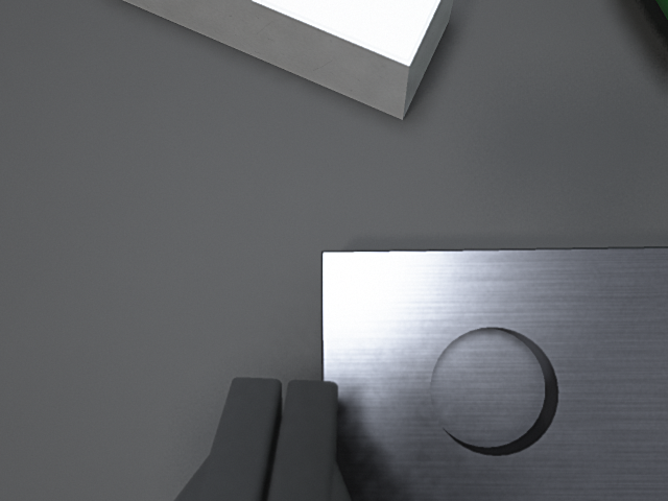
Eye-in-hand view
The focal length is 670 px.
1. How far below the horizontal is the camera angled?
about 82°
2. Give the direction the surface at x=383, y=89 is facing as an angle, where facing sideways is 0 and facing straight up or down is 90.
about 0°
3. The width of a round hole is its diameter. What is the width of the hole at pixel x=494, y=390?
about 1.0 inches
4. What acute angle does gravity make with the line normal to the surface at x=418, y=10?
about 0°
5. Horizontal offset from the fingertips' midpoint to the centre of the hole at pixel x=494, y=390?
about 1.6 inches
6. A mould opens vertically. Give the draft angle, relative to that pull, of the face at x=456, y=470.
about 90°
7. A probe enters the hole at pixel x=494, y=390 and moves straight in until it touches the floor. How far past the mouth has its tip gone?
about 0.4 inches
